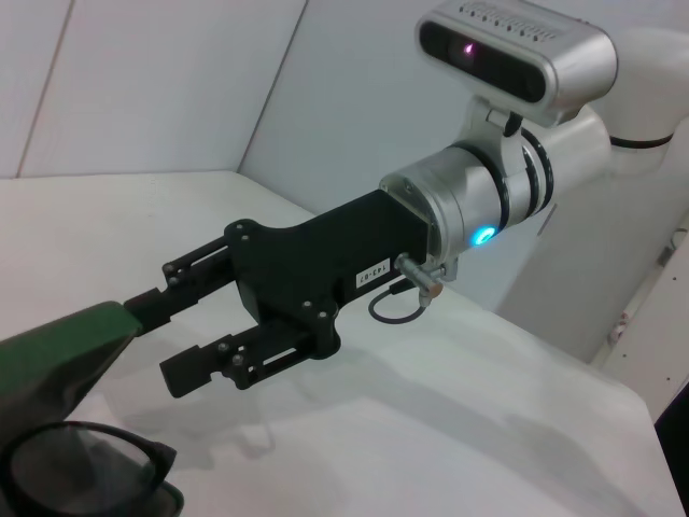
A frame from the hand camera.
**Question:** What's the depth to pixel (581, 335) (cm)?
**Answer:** Approximately 188.9 cm.

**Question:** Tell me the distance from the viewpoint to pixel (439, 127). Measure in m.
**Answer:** 0.802 m.

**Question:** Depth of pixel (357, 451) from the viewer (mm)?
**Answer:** Pixel (357, 451) sits about 397 mm away.

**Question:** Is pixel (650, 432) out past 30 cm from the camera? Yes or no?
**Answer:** Yes

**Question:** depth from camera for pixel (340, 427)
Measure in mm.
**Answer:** I'd say 415 mm.

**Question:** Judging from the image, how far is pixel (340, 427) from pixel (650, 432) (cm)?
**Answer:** It's about 41.3 cm.

